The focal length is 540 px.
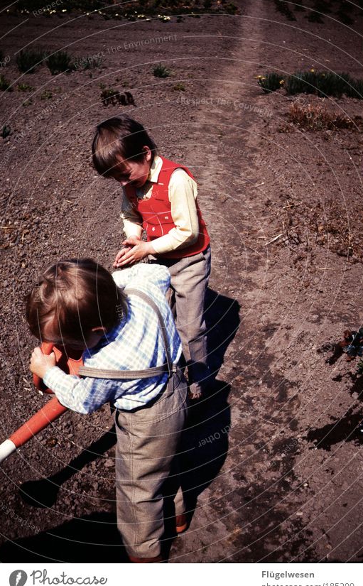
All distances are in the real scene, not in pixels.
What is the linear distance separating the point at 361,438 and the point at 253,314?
4.66 feet

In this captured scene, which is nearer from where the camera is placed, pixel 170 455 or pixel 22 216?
pixel 170 455

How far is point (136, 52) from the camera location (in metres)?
9.02

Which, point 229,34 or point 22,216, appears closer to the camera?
point 22,216

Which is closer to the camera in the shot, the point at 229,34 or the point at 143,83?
the point at 143,83

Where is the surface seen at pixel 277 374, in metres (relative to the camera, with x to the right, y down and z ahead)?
(0.71, 0.61, 4.03)

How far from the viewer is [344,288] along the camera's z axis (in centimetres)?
468

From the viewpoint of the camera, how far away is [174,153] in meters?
6.46

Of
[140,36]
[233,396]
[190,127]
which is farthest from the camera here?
[140,36]

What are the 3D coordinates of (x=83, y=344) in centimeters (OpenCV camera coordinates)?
(-40, 21, 219)

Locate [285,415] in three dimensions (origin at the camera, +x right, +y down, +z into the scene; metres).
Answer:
(0.72, 0.84, 3.72)

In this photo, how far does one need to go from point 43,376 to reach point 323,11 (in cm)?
1264

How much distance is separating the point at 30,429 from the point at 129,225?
1.36m

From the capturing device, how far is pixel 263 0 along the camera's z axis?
40.5ft

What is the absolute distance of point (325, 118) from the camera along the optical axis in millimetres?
7209

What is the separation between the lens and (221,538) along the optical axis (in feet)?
10.2

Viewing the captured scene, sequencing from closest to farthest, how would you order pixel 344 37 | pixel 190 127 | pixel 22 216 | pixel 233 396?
pixel 233 396 → pixel 22 216 → pixel 190 127 → pixel 344 37

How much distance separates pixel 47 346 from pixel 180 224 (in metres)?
1.05

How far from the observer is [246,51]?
9.49 m

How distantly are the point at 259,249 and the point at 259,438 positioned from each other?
214cm

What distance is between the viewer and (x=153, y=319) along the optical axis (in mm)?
2367

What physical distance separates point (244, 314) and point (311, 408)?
3.62 feet

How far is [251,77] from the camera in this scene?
27.5 ft
